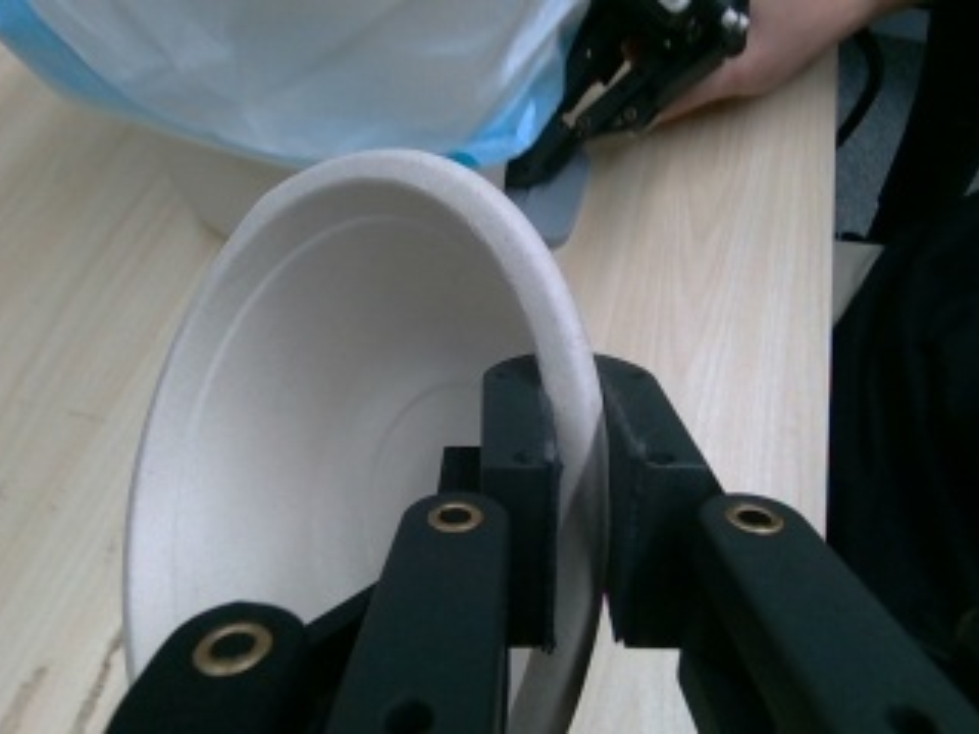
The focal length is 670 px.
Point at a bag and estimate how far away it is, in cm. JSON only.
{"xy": [295, 84], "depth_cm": 20.5}
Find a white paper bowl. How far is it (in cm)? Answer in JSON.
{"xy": [383, 285], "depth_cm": 17.8}
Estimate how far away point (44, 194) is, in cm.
36.2
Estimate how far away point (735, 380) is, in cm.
31.1
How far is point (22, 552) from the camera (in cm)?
27.0
